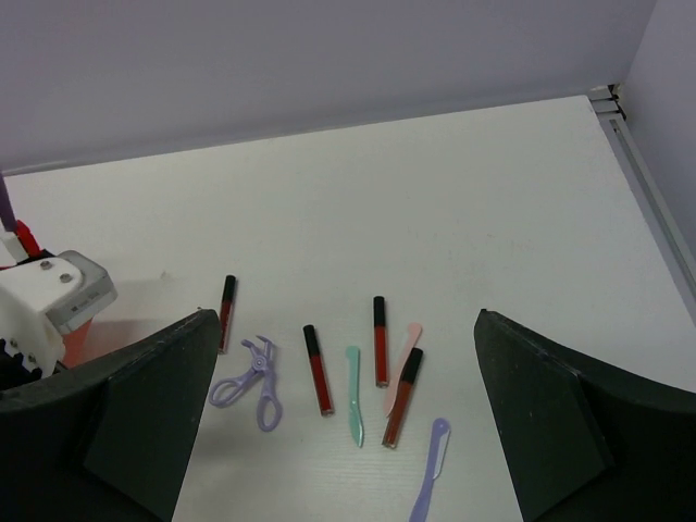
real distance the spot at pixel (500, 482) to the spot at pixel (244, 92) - 63.5 cm.
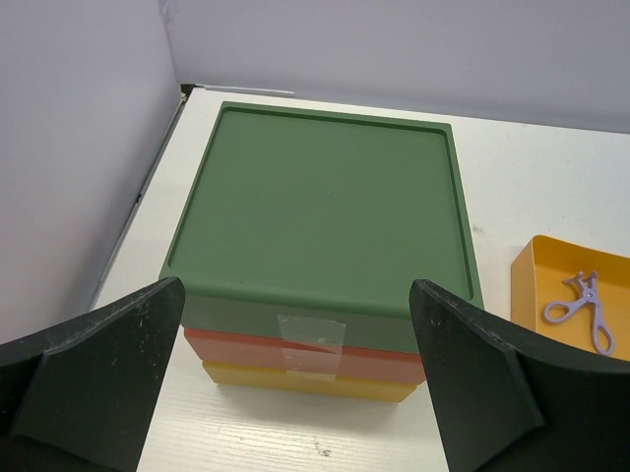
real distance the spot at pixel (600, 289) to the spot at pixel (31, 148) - 68.0 cm.
